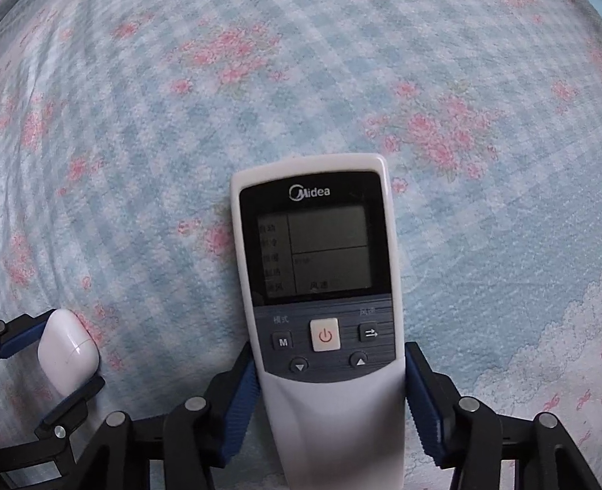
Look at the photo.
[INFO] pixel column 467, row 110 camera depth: 4.0 in.
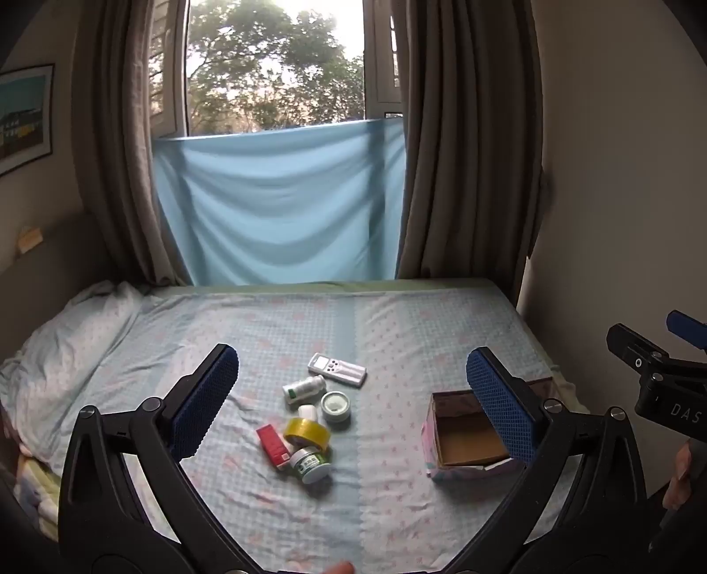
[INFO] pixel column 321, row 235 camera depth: 48.6 in.
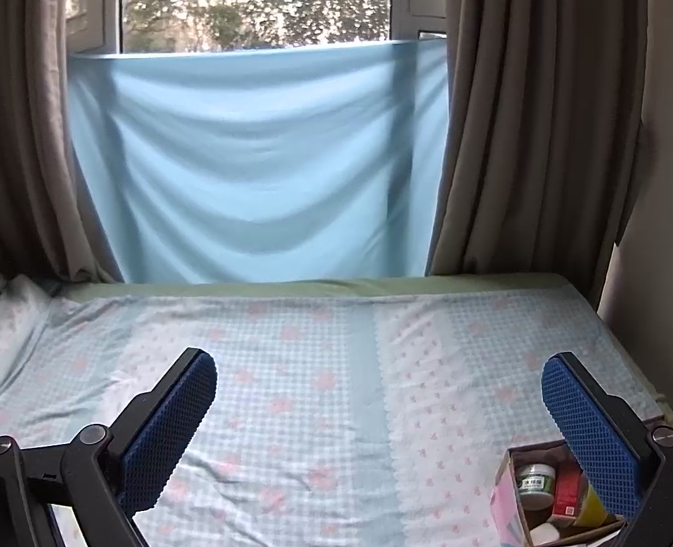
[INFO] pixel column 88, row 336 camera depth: 34.0 in.
